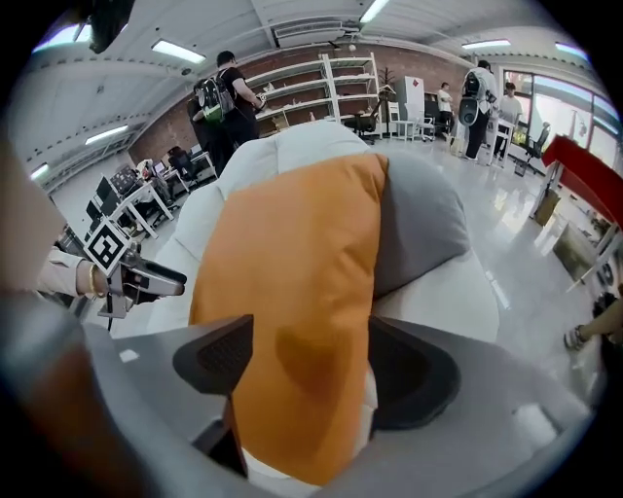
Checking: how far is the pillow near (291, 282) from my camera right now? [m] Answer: 0.170
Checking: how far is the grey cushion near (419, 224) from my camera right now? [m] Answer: 0.203
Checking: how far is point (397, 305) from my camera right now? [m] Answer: 0.225
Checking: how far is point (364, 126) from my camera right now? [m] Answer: 2.384
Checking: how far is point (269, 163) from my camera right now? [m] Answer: 0.357
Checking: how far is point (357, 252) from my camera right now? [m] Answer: 0.172
